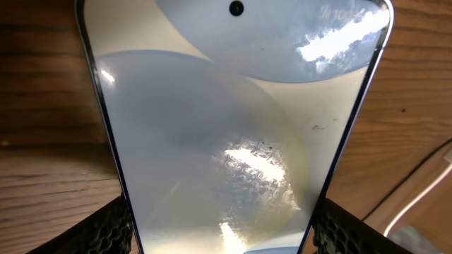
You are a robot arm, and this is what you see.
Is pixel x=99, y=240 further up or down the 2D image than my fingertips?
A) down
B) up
A)
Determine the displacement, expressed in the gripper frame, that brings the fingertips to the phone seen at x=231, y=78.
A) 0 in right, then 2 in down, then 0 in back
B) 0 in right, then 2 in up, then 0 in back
B)
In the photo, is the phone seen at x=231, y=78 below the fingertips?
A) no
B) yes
A)
